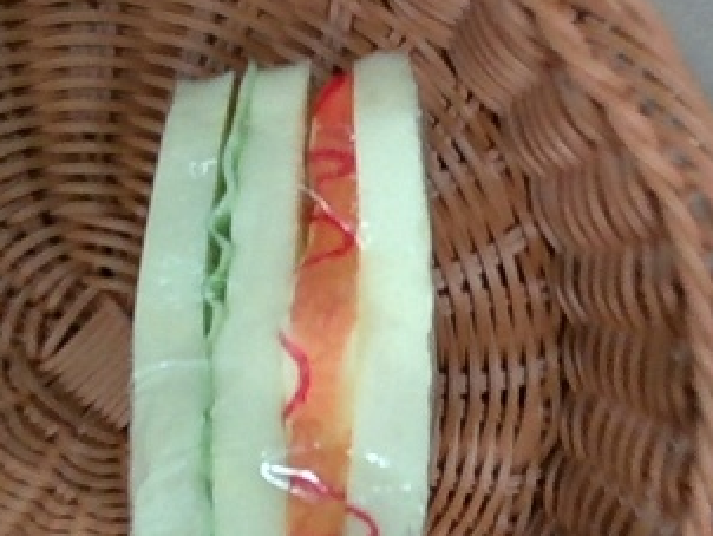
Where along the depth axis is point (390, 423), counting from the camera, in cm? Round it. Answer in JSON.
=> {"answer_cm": 14}
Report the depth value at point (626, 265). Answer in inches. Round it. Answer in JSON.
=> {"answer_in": 7}
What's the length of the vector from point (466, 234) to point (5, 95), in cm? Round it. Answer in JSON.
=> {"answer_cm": 11}
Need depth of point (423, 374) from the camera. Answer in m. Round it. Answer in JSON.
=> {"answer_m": 0.14}
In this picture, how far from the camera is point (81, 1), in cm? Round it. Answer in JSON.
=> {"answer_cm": 21}
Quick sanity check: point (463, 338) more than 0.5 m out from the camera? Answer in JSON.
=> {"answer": false}
